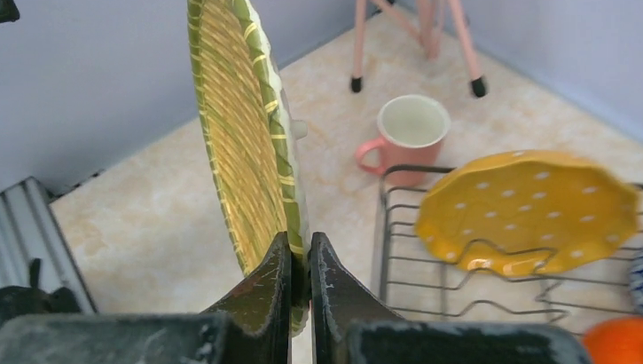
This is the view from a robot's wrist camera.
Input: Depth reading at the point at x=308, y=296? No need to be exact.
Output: 127 mm.
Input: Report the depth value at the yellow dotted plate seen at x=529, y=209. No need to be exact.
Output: 366 mm.
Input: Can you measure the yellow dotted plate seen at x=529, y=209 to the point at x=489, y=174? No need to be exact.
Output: 70 mm.
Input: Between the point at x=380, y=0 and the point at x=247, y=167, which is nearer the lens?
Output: The point at x=247, y=167.
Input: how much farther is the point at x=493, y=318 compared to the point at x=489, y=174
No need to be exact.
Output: 91 mm.
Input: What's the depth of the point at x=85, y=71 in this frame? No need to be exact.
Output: 522 mm.
